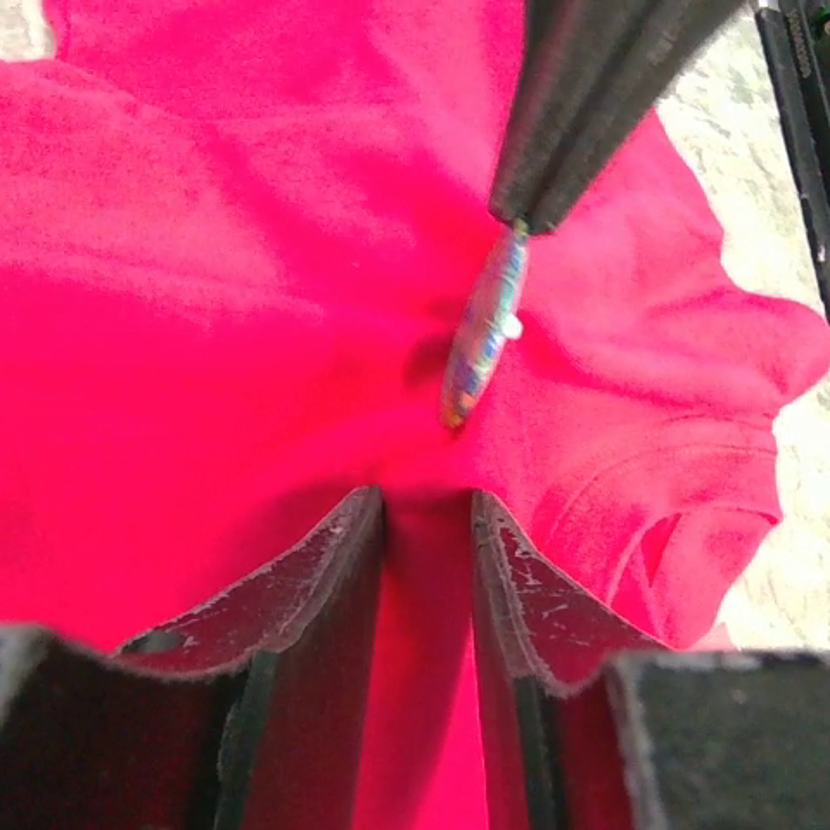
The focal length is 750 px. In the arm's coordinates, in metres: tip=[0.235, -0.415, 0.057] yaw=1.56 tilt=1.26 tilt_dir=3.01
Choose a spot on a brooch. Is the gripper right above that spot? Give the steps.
Brooch: pixel (486, 338)
Spot straight below the gripper: (397, 527)
Gap right in the image ≈ 0.004 m
Gap up in the image ≈ 0.027 m
Image right, in the arm's axes = (cos(yaw), sin(yaw)) = (cos(1.56), sin(1.56)) = (0.011, 1.000)
Image up, in the arm's axes = (-sin(yaw), cos(yaw)) = (-1.000, 0.011)
Move = gap right × image right + gap up × image up = 0.004 × (0.011, 1.000) + 0.027 × (-1.000, 0.011) = (-0.027, 0.004) m
Goal = tip + move = (0.235, -0.415) + (-0.027, 0.004) = (0.208, -0.411) m
Length of the move = √((-0.027)² + 0.004²) = 0.027 m
Lined up (within 0.02 m)? 0.027 ≥ 0.02, so no
